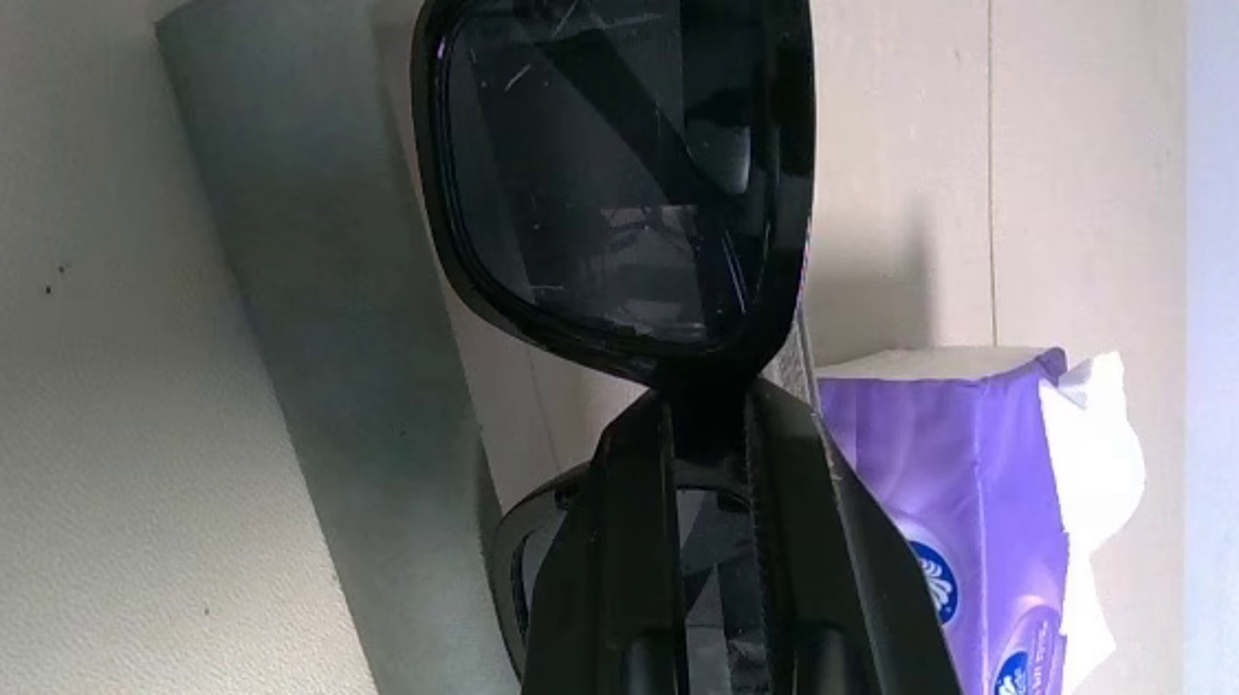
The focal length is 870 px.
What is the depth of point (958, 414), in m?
0.235
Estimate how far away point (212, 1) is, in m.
0.137
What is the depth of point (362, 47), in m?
0.141
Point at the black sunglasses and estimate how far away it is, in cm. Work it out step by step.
Position in the image: (621, 150)
Endpoints: (415, 131), (815, 108)
Span in pixels = √((815 - 415)² + (131 - 108)²) = 401 px
Real span ≈ 5.6 cm
Depth = focal length · real span / span in pixels = 870 · 5.6 / 401 = 12.1 cm
